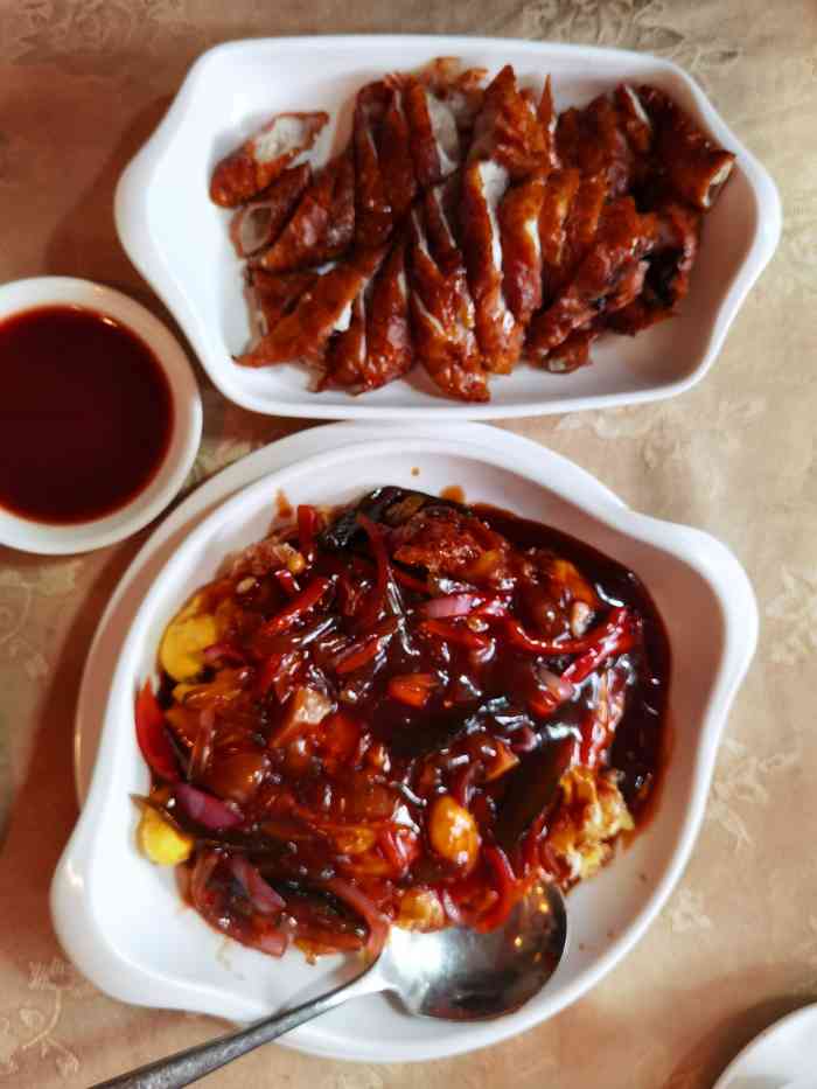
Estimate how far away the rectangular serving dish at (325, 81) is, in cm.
32.8
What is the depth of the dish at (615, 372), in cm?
32.8
